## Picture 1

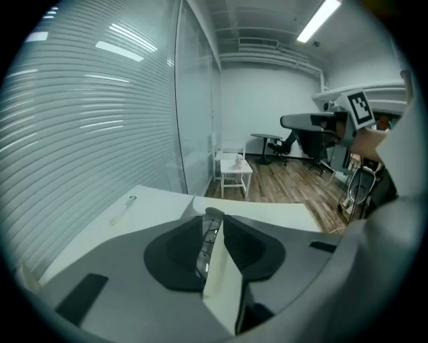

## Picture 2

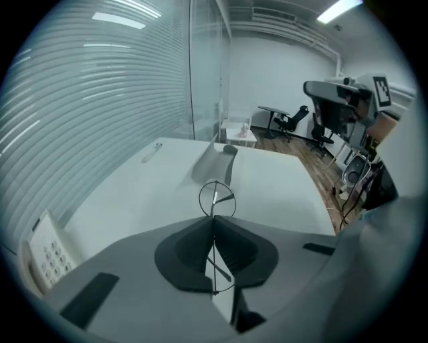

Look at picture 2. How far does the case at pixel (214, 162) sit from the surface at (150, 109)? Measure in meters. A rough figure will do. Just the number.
0.4
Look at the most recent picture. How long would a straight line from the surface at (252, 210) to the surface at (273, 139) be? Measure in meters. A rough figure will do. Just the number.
2.6
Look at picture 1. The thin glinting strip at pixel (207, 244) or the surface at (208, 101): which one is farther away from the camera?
surface at (208, 101)
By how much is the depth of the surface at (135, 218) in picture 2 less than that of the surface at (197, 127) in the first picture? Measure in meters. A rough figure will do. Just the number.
0.8
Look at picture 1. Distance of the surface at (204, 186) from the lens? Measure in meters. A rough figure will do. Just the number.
1.3
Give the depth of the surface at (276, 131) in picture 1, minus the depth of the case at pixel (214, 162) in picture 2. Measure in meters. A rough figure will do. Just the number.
2.1
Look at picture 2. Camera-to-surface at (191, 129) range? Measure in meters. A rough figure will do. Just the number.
0.8
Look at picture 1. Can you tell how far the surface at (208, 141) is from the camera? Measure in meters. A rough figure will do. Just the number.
1.4
